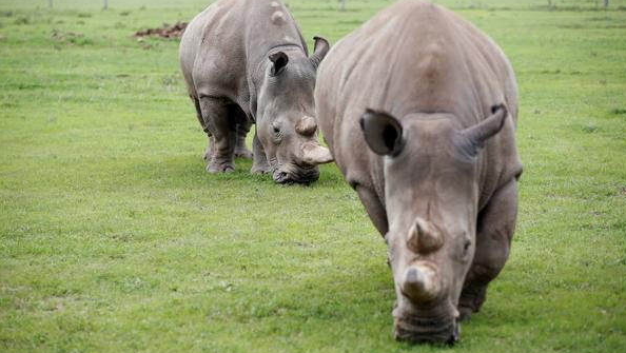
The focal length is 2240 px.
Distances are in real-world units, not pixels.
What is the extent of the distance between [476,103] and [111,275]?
512cm

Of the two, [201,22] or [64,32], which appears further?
[64,32]

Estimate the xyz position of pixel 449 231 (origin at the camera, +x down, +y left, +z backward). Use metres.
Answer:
(0.31, -0.78, -12.86)

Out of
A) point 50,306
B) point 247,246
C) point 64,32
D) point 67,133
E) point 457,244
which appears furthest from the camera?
point 64,32

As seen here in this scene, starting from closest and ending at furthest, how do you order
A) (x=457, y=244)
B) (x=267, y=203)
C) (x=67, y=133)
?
(x=457, y=244)
(x=267, y=203)
(x=67, y=133)

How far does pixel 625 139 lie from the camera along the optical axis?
30353 mm

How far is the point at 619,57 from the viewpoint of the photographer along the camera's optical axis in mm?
46922

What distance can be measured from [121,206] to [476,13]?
149 feet

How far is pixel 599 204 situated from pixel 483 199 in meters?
8.68

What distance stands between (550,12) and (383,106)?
5625cm

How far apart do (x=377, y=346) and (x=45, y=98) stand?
26588mm

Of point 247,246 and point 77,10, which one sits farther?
point 77,10

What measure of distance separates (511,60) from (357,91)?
3163 centimetres

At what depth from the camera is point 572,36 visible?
180 ft

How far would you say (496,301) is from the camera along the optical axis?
53.5ft

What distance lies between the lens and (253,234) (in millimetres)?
21467

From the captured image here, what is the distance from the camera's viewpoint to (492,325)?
49.9 feet

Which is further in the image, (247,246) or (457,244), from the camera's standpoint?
(247,246)

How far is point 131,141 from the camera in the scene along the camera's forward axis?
32.8 metres

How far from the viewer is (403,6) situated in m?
16.3

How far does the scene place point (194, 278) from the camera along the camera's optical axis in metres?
18.3

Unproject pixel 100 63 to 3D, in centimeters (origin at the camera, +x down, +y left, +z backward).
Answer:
(-244, 460, -4859)

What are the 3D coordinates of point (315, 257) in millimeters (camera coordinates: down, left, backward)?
(712, -23, -19687)
